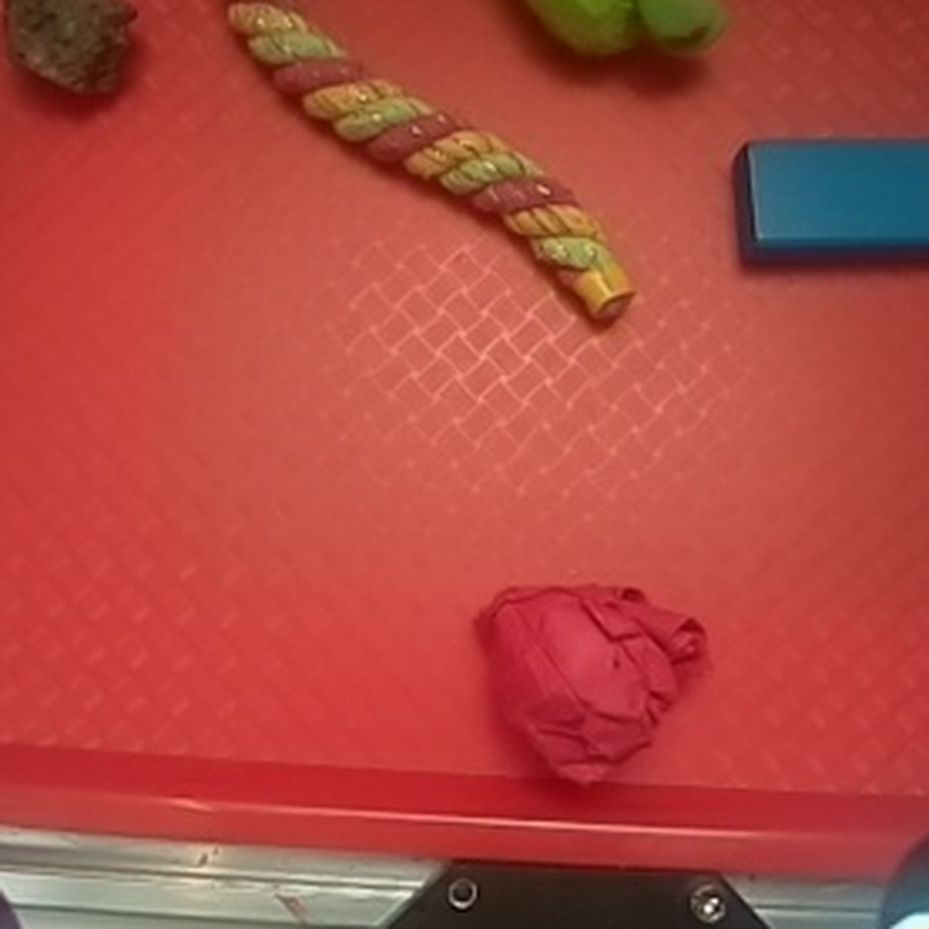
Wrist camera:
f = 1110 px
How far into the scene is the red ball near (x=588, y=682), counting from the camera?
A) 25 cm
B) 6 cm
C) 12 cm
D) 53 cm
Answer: A
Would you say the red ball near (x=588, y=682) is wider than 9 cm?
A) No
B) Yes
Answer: A
